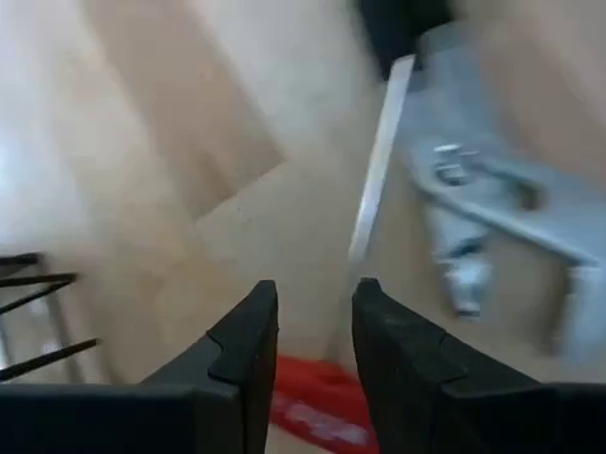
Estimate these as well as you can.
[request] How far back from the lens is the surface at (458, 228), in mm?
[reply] around 127 mm
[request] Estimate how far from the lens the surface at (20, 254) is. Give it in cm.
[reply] around 18.4 cm
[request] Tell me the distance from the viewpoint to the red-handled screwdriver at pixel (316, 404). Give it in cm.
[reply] around 14.0 cm
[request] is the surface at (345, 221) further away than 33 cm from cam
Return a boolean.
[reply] false
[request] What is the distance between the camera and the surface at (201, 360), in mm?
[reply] around 63 mm
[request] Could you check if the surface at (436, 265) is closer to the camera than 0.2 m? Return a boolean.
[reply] true
